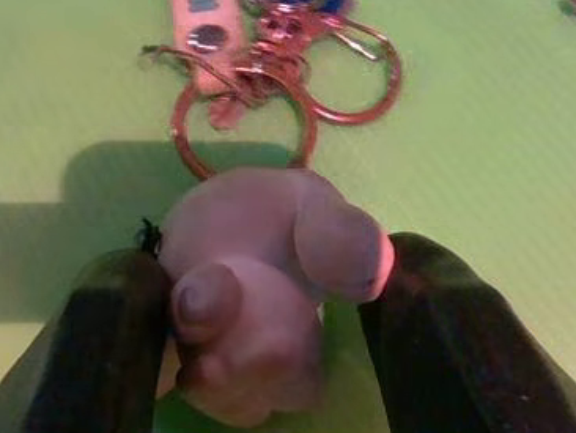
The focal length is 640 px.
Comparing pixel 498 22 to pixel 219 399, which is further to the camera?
pixel 498 22

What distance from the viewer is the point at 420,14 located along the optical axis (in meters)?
0.14

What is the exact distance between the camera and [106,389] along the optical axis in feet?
0.21

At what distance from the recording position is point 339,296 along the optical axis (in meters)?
0.09

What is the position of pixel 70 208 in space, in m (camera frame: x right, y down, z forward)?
(-0.042, -0.001, 0.120)

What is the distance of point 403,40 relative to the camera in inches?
5.47

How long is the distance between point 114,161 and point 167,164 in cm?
1.1

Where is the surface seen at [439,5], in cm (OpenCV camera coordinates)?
(3.3, -4.6, 14.3)

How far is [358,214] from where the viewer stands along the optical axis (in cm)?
9.2

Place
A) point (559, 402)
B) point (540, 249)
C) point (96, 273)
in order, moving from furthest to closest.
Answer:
point (540, 249) > point (96, 273) > point (559, 402)

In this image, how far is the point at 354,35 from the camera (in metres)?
0.14

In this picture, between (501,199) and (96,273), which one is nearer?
(96,273)

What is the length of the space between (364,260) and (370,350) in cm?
1.8

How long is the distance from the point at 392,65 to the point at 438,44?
1.2 centimetres

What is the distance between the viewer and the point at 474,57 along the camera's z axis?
14.0cm

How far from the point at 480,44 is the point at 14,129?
100 mm

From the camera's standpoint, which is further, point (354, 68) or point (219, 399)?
point (354, 68)

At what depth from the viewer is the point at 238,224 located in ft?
0.32

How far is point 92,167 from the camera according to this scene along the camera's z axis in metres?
0.12

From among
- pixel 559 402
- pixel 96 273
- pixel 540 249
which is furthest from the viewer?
pixel 540 249

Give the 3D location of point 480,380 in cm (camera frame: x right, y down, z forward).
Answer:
(1.9, 1.7, 6.8)

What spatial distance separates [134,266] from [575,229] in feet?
0.28
